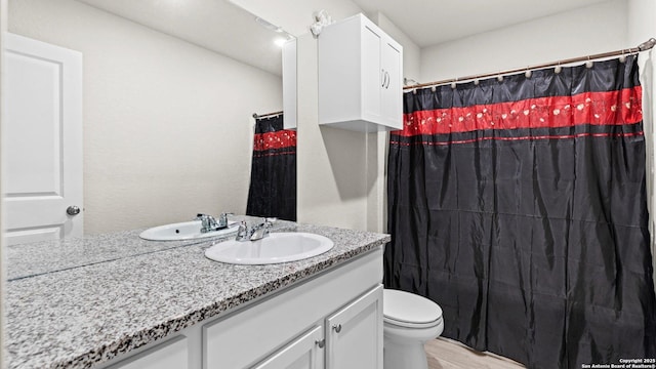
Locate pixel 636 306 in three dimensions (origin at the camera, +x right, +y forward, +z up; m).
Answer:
(1.65, 1.65, -0.66)

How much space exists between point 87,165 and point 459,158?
6.73ft

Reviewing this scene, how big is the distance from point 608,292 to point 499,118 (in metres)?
1.16

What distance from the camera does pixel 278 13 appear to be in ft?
5.42

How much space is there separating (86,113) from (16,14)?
283 mm

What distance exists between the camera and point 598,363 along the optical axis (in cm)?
176

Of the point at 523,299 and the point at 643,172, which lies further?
the point at 523,299

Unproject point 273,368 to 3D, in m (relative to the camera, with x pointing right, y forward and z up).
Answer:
(-0.15, 0.86, -0.51)

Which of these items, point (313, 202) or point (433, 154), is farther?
point (433, 154)

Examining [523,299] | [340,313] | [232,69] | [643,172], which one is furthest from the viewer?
[523,299]

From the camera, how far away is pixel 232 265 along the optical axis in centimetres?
97

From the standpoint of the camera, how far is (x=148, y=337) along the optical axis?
0.58 meters

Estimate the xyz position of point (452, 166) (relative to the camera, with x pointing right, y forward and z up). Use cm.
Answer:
(88, 219, 13)

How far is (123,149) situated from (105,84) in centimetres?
21

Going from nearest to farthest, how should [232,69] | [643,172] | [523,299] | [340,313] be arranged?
1. [340,313]
2. [232,69]
3. [643,172]
4. [523,299]

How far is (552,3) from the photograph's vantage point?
2.18m

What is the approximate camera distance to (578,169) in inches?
70.1

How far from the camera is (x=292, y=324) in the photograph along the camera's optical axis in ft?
3.09

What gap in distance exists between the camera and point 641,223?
1.63m

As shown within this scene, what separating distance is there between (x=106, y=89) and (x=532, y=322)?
98.1 inches

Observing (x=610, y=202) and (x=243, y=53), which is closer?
(x=243, y=53)

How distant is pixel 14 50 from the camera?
0.82 m

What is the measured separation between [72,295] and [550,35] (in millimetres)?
3137
